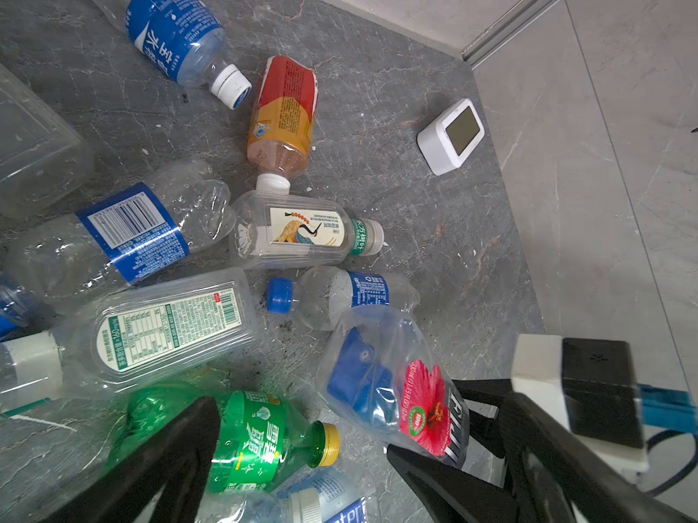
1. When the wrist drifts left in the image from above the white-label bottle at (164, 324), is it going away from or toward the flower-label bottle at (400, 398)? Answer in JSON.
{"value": "away from"}
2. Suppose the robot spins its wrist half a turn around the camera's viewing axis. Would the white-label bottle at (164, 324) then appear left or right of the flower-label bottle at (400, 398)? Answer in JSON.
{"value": "right"}
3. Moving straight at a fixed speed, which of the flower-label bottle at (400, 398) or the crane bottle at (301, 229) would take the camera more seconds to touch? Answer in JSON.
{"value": "the crane bottle"}
